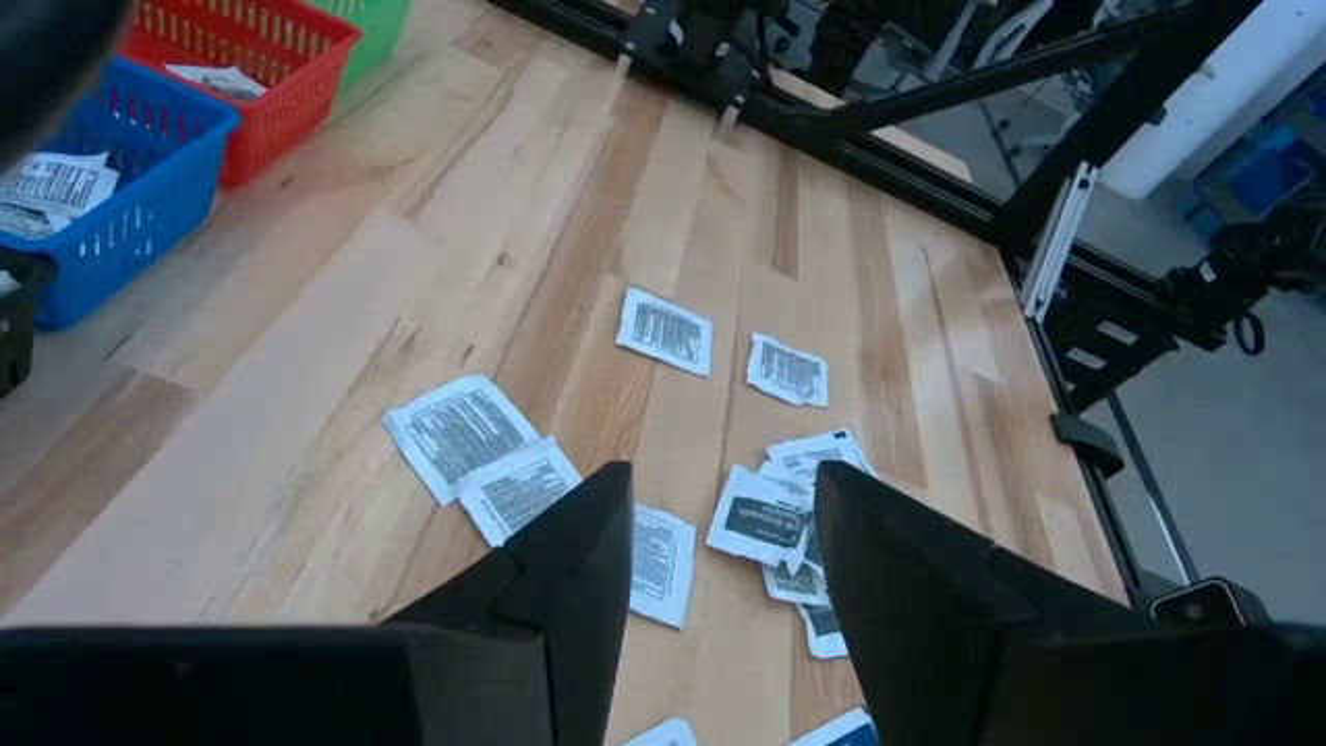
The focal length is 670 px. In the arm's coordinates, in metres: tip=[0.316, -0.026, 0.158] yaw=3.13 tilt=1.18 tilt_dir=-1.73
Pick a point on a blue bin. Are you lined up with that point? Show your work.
Blue bin: at (146, 121)
Going straight down, the gripper lands: below the picture
Error right in the picture ≈ -0.218 m
Error up in the picture ≈ 0.224 m
Picture right, in the arm's axes = (cos(yaw), sin(yaw)) = (cos(3.13), sin(3.13)) = (-1.000, 0.012)
Picture up, in the arm's axes = (-sin(yaw), cos(yaw)) = (-0.012, -1.000)
Move = error right * picture right + error up * picture up = -0.218 * (-1.000, 0.012) + 0.224 * (-0.012, -1.000) = (0.215, -0.227) m
Target = tip + move = (0.316, -0.026) + (0.215, -0.227) = (0.531, -0.253) m
Length of the move = sqrt(0.215^2 + (-0.227)^2) = 0.313 m
Lined up (within 0.02 m)? 0.313 >= 0.02, so no
